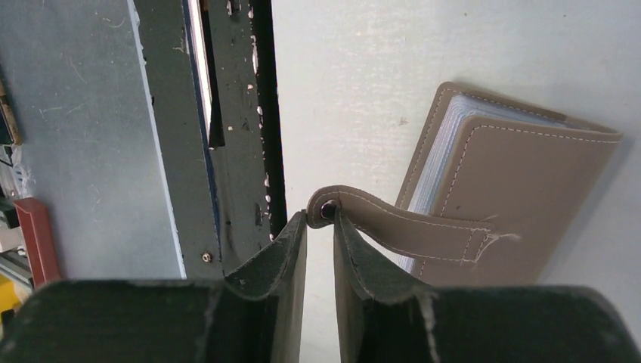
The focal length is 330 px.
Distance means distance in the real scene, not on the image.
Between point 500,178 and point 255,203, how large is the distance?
0.598ft

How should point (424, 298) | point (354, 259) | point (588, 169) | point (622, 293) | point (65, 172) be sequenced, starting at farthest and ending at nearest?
point (65, 172) > point (622, 293) > point (588, 169) > point (354, 259) > point (424, 298)

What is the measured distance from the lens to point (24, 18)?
13.81 inches

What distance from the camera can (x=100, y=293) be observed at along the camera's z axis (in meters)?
0.033

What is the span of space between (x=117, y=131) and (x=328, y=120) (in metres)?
0.239

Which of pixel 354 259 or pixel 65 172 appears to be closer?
pixel 354 259

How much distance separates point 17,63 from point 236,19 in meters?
0.356

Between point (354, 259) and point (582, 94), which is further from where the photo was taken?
point (582, 94)

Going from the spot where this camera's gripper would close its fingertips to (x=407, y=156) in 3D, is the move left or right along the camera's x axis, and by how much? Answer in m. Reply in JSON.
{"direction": "right", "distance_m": 0.051}

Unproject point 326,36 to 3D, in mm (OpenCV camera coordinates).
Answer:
(2, -87, 195)

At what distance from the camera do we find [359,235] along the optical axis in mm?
112

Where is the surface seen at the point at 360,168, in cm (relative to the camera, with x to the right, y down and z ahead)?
(2.4, -0.8, 20.8)

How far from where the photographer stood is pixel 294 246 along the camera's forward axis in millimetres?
101

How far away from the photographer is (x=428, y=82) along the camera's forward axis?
174mm

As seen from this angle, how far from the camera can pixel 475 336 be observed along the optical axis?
0.099ft

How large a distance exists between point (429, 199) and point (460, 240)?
2.1cm

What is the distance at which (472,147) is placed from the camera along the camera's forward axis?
0.121 m

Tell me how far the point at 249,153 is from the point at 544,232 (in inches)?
7.57

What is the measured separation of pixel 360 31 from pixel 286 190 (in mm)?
120

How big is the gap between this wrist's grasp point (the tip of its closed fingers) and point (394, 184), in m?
0.069

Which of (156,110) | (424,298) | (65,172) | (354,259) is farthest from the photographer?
(65,172)

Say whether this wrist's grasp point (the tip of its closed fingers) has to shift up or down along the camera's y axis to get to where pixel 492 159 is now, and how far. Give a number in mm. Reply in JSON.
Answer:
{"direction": "up", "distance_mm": 25}

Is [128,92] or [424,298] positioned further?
[128,92]

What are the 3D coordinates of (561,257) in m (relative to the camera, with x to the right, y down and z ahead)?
(0.122, 0.039, 0.165)

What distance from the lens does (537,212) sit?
13.6cm

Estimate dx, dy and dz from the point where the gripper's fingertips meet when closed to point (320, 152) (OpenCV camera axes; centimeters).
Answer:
(0.0, -3.6, 7.0)

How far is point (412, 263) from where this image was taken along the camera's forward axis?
0.453 feet
